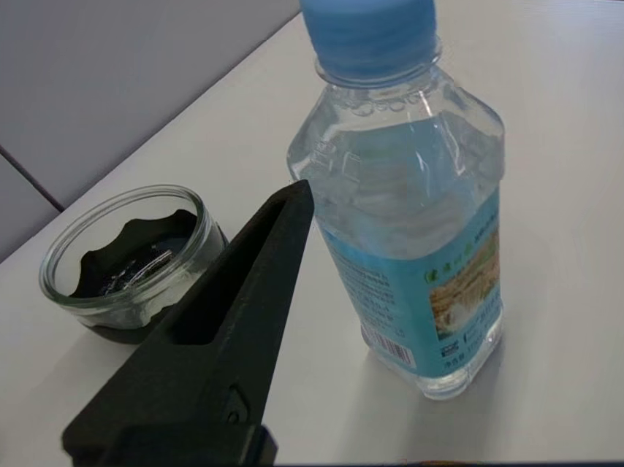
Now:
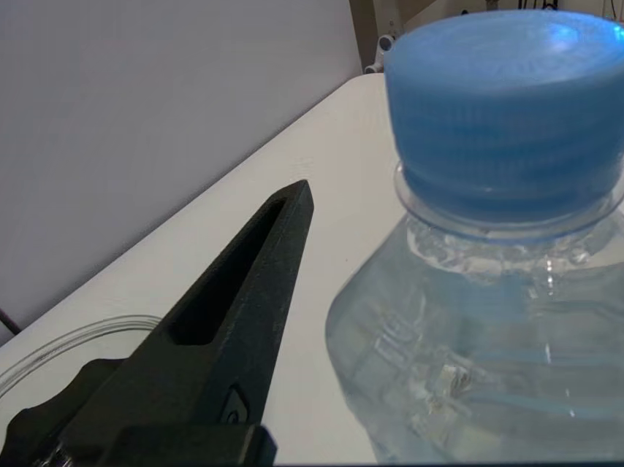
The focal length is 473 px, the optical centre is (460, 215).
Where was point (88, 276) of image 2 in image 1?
[109, 169]
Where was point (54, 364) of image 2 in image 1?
[105, 221]
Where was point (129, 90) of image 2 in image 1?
[123, 3]
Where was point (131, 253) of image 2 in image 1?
[141, 150]
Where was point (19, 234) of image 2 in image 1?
[51, 131]
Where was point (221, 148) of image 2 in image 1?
[208, 58]
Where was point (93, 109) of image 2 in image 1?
[94, 22]
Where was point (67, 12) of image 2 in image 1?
out of view
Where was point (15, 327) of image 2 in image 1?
[60, 207]
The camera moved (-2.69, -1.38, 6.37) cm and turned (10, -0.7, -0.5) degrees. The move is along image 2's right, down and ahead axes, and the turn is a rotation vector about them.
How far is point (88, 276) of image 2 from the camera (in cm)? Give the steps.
Same point in image 1: (109, 169)
Lens distortion: small
Without the rotation = (109, 169) rotated by (-10, 0.7, 0.5) degrees = (119, 249)
Disparity in x = 119 − 88 = 31 px
Pixels from centre = 119 − 460 = -341 px
Depth = (focal length × move right − pixels from centre × move ahead) ÷ disparity = (473 × (-2.69) − (-341) × 6.37) ÷ 31 = (-1272.37 − (-2172.17)) ÷ 31 = 899.8 ÷ 31 = 29.0 cm
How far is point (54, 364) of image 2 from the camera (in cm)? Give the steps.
Same point in image 1: (105, 221)
Lens distortion: small
Without the rotation = (105, 221) rotated by (-10, 0.7, 0.5) degrees = (108, 301)
Disparity in y = 301 − 364 = -63 px
Pixels from centre = 301 − 215 = 86 px
Depth = (focal length × move down − pixels from centre × move ahead) ÷ disparity = (473 × (-1.38) − 86 × 6.37) ÷ (-63) = (-652.74 − 547.82) ÷ (-63) = -1200.56 ÷ (-63) = 19.1 cm
